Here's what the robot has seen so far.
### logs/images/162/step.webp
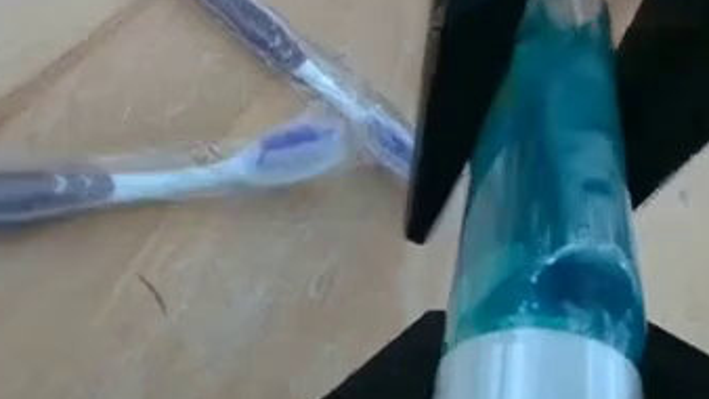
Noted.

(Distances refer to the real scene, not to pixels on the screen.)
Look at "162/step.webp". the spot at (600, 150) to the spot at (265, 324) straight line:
105 millimeters.
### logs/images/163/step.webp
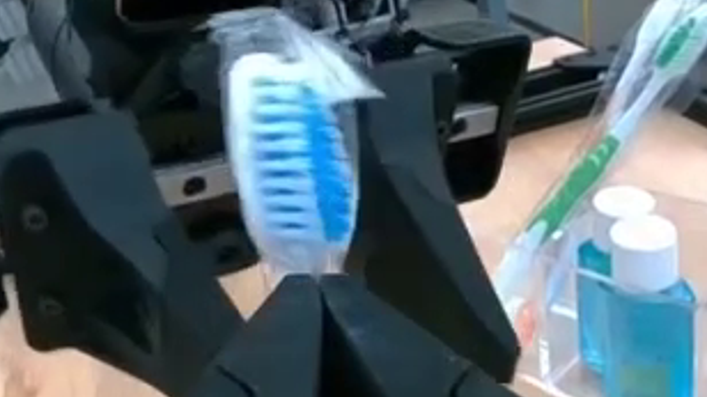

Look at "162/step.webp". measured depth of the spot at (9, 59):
204 millimeters.
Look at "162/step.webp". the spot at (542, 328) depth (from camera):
71 millimeters.
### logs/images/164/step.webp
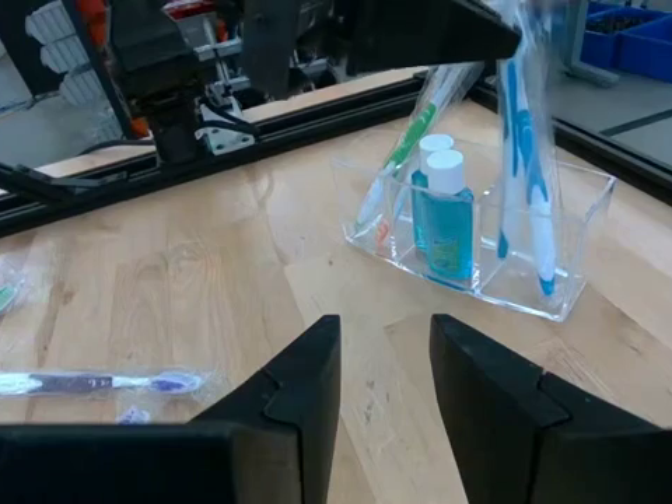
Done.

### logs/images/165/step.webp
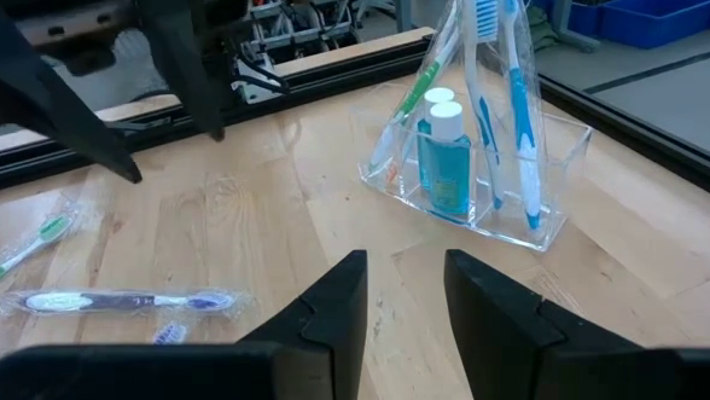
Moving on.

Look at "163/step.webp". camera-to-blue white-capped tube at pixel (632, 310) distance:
305 millimeters.
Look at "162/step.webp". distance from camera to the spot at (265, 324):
172 millimeters.
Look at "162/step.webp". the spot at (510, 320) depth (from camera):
73 millimeters.
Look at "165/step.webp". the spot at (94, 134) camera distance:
153 millimeters.
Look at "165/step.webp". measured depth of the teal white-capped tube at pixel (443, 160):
287 millimeters.
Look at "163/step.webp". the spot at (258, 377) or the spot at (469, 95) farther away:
The spot at (469, 95).
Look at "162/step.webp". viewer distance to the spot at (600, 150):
92 millimeters.
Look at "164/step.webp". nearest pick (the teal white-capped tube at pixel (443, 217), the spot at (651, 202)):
The teal white-capped tube at pixel (443, 217).
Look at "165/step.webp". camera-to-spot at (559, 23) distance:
2656 millimeters.
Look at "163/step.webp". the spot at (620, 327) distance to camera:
312 millimeters.
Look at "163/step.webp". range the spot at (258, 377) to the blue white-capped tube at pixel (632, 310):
261 millimeters.
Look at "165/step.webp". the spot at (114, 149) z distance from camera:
154 millimeters.
